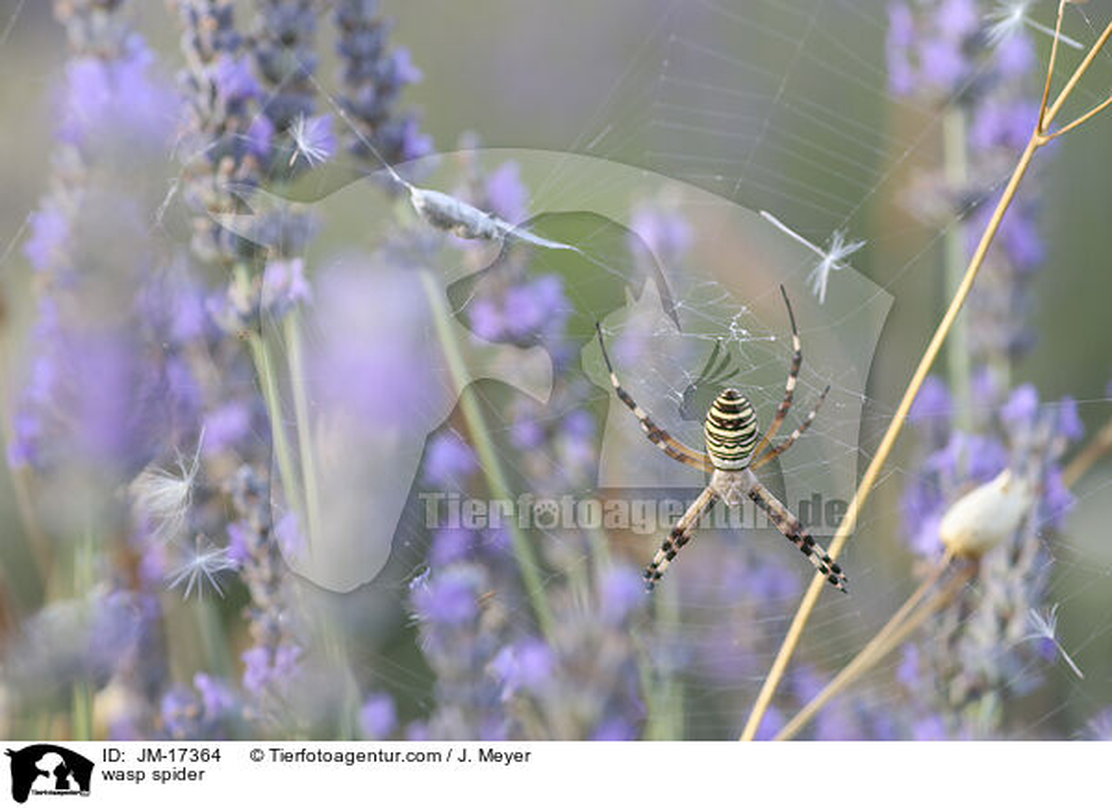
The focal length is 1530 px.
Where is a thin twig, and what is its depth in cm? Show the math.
Position in the image: (881, 645)
Opposite edges: (775, 740), (973, 566)
Span in pixels = √((973 - 775)² + (740 - 566)²) = 264 px
True span ≈ 3.9 cm
Depth = focal length × true span / span in pixels = 1530 × 3.9 / 264 = 22.6 cm
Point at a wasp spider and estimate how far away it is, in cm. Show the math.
Position in the image: (734, 462)
Opposite edges: (601, 328), (838, 588)
Span in pixels = √((838 - 601)² + (588 - 328)²) = 352 px
True span ≈ 4.9 cm
Depth = focal length × true span / span in pixels = 1530 × 4.9 / 352 = 21.3 cm
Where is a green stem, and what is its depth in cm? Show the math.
Position in the image: (488, 456)
Opposite edges: (425, 271), (551, 634)
Span in pixels = √((551 - 425)² + (634 - 271)²) = 384 px
True span ≈ 5.6 cm
Depth = focal length × true span / span in pixels = 1530 × 5.6 / 384 = 22.3 cm
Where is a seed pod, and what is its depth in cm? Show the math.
Position in the image: (986, 516)
Opposite edges: (947, 547), (1025, 482)
Span in pixels = √((1025 - 947)² + (547 - 482)²) = 102 px
True span ≈ 1.4 cm
Depth = focal length × true span / span in pixels = 1530 × 1.4 / 102 = 21.0 cm
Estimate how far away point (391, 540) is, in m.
0.226
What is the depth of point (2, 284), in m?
0.223
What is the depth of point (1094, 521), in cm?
22.5
